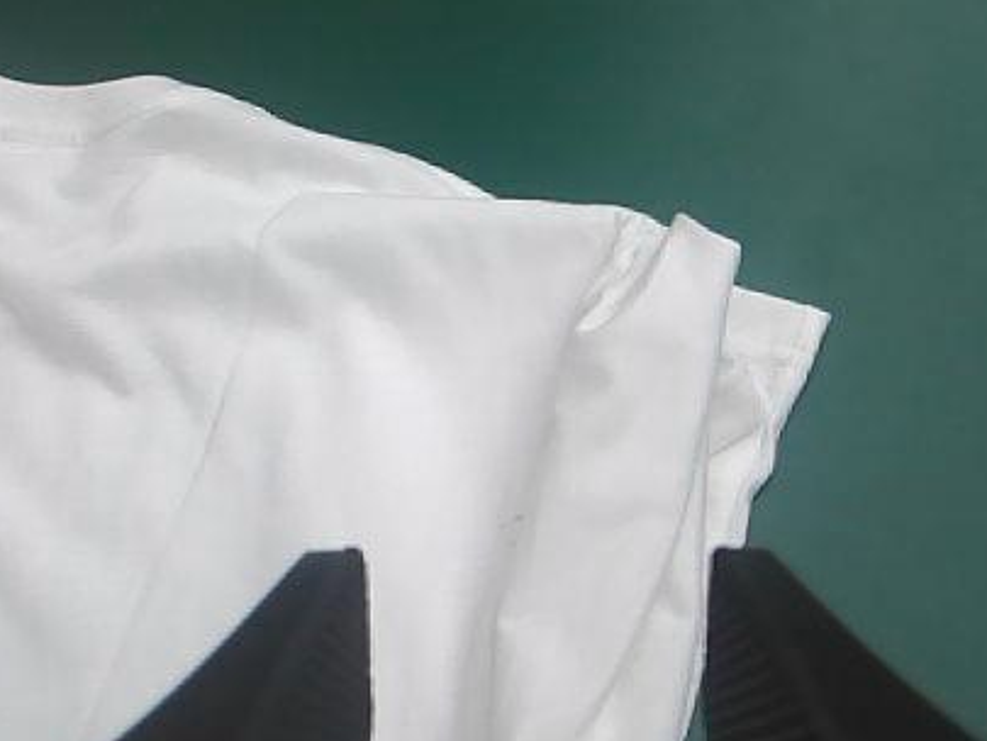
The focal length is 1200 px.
Operator: Distance from the jaw tips to the neckline at [57, 106] along the approach axis, in inches? Round it. Reply in plain English.
Robot: About 15 in.
Operator: In which lateral direction, left or right, does the neckline at [57, 106] sit relative to the gripper? Reply in plain English.
Robot: Left, I think.
